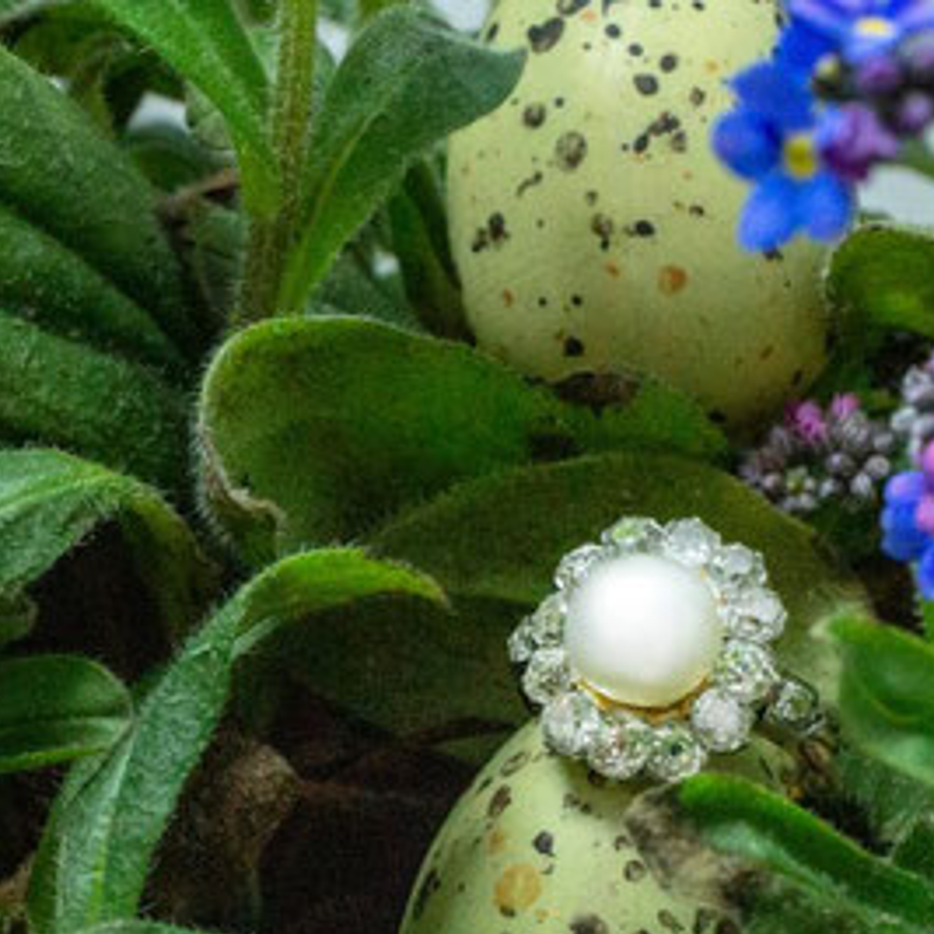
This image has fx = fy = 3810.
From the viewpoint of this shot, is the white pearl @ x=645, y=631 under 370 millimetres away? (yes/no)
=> Yes.
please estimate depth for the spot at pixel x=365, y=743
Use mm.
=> Around 267 millimetres.
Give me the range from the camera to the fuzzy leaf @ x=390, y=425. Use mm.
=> Around 255 millimetres.
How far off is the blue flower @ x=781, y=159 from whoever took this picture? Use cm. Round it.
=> Around 19 centimetres.
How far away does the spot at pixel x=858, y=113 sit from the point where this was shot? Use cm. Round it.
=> Around 19 centimetres.
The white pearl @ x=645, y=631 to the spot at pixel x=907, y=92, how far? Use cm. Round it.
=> Around 6 centimetres.
